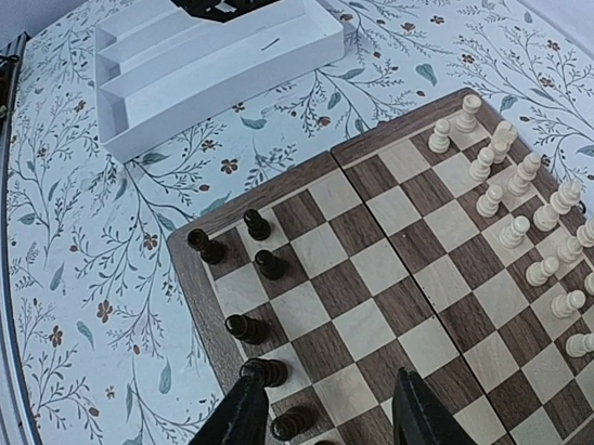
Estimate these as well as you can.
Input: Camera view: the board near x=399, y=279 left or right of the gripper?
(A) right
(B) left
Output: (A)
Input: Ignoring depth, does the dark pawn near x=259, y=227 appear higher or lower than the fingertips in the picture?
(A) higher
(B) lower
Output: (A)
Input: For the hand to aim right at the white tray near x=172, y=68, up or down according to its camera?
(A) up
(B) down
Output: (A)
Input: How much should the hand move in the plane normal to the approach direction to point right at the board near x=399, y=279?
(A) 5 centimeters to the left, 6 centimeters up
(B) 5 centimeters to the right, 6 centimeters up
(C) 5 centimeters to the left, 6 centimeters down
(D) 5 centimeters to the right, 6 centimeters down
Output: (D)
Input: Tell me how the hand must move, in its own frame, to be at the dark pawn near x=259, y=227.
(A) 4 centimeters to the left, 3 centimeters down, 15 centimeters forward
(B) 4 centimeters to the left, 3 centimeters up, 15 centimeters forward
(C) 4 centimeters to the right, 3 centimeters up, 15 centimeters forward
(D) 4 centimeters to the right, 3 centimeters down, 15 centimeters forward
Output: (A)
